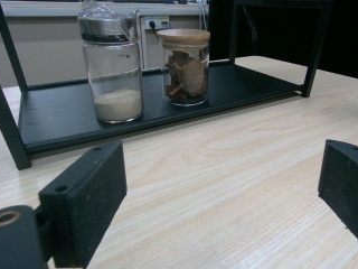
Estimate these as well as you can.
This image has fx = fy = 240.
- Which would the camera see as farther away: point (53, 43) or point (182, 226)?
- point (53, 43)
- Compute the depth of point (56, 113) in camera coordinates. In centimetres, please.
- 30.6 centimetres
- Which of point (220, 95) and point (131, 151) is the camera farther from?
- point (220, 95)
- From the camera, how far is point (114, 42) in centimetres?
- 23.9 centimetres
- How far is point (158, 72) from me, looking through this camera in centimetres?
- 46.2 centimetres
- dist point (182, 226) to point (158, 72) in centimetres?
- 35.1 centimetres
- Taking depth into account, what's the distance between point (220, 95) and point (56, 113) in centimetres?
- 21.8 centimetres
